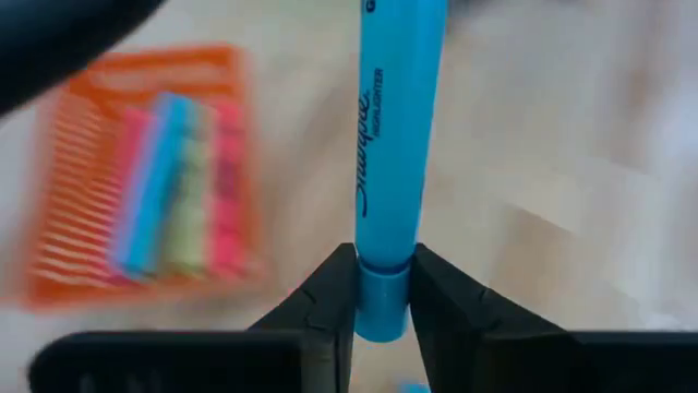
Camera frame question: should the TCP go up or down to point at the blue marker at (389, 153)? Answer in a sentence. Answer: To be aimed dead at the blue marker at (389, 153), I should move in my camera view up.
